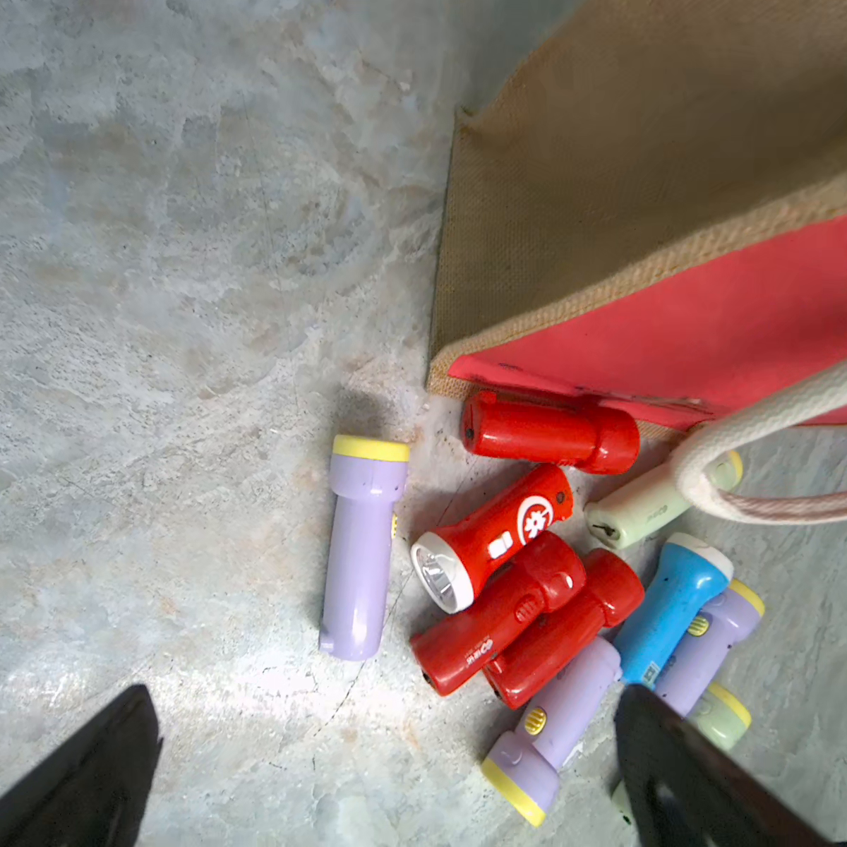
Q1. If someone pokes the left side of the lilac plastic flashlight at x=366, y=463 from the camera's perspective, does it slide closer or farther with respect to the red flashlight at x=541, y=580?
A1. Closer.

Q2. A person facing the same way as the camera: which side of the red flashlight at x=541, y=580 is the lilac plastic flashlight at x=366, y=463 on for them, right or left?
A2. Left.

